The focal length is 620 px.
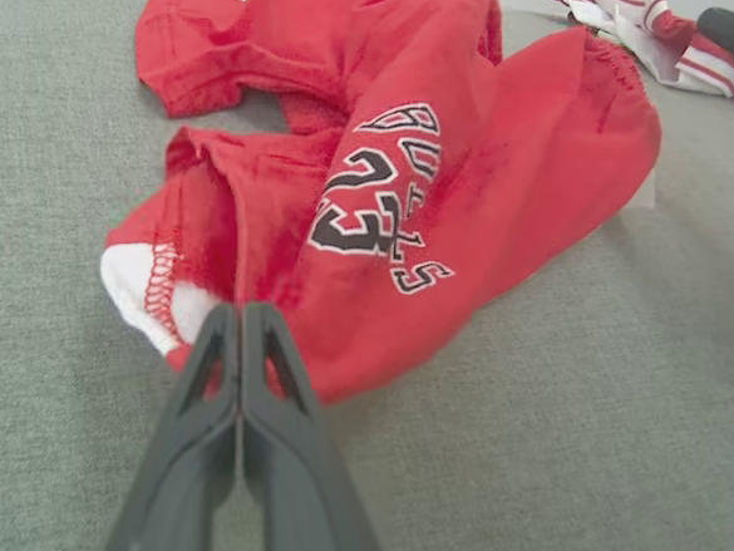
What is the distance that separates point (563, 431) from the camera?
227 mm

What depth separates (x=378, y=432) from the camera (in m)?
0.196

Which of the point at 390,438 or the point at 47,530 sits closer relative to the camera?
the point at 47,530

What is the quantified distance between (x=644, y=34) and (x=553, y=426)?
16.30 inches

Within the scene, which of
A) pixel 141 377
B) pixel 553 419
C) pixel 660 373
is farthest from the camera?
pixel 660 373

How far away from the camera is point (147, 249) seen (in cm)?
13.9

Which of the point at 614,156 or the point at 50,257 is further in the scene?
the point at 614,156

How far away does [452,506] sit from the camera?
19.2 centimetres

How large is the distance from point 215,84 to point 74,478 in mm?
180

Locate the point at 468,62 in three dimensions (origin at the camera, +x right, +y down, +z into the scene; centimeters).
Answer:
(3.6, -7.8, 23.9)

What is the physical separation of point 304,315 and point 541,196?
0.508 feet

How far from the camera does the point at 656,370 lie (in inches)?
10.40

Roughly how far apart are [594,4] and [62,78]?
49.6 cm

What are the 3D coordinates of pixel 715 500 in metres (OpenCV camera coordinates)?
(0.119, 0.078, 0.233)

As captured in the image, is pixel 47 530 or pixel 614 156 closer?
pixel 47 530

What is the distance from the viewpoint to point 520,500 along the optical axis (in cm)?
20.3

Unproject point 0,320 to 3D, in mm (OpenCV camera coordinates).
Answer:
(-109, 13, 165)

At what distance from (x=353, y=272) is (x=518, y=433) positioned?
103mm

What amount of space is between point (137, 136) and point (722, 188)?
33.1cm

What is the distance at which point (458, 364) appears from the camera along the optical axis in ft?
0.739

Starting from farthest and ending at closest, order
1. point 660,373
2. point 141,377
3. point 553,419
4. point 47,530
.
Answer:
point 660,373 > point 553,419 > point 141,377 > point 47,530

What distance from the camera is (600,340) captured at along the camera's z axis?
0.863 feet

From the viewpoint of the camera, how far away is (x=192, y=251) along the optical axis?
5.63 inches
